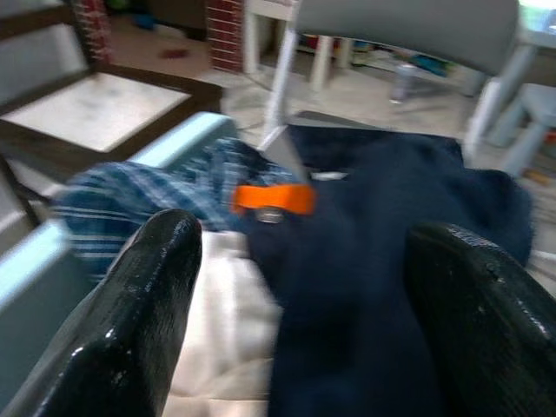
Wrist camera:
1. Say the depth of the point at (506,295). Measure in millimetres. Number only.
63
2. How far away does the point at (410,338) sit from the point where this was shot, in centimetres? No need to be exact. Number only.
9
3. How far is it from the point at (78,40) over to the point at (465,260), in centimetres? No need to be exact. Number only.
108
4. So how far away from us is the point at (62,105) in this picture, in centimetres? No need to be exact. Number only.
78
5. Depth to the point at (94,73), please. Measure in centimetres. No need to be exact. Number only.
89
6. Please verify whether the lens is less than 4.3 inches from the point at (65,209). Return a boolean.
False
